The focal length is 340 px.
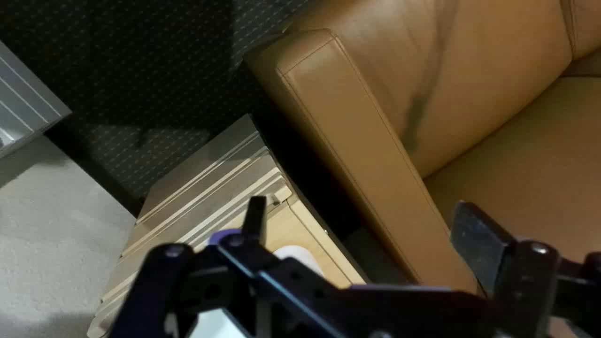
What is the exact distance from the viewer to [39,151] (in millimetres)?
906

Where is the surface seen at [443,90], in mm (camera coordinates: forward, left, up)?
(844, -349, 196)

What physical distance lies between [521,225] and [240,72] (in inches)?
34.73

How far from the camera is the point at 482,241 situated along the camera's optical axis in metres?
0.14

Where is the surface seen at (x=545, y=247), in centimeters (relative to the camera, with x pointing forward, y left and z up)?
(11.8, -8.4, -2.6)

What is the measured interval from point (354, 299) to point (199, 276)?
5.1 cm

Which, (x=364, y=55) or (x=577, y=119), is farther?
(x=577, y=119)

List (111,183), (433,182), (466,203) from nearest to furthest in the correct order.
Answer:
(466,203)
(433,182)
(111,183)

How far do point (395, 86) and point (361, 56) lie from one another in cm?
11.4

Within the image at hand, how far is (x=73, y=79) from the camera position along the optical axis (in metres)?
1.01

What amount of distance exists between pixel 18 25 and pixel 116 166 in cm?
45.6

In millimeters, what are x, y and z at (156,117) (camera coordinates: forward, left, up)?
(1093, 456, 168)

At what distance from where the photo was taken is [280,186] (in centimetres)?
52.0

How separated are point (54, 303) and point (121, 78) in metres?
0.65

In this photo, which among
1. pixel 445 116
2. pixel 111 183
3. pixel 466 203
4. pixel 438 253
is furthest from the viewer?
pixel 111 183

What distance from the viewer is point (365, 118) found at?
1.687ft

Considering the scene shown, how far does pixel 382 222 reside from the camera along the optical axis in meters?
0.59

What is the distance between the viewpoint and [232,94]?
112.2cm

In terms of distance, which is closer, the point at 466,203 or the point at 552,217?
the point at 466,203

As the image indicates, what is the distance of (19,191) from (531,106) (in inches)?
52.67

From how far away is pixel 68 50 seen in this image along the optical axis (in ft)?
3.24

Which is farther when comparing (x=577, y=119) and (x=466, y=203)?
(x=577, y=119)

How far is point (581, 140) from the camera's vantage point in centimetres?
83.4
